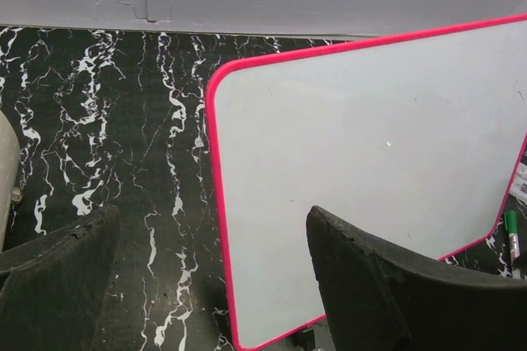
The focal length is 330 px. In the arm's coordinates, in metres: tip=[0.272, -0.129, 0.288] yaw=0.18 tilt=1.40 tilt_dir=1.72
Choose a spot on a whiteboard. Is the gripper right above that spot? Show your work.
Whiteboard: at (372, 129)
Spot straight below the gripper: (181, 303)
Offset right in the image ≈ 0.152 m
Offset up in the image ≈ 0.118 m
Image right, in the arm's axes = (cos(yaw), sin(yaw)) = (cos(0.18), sin(0.18)) = (0.984, 0.179)
Image up, in the arm's axes = (-sin(yaw), cos(yaw)) = (-0.179, 0.984)
Move = offset right · image right + offset up · image up = 0.152 · (0.984, 0.179) + 0.118 · (-0.179, 0.984) = (0.128, 0.143) m
New position = tip + move = (0.272, -0.129) + (0.128, 0.143) = (0.400, 0.014) m
Length of the move = √(0.128² + 0.143²) = 0.192 m
Lined up (within 0.02 m)? 0.192 ≥ 0.02, so no
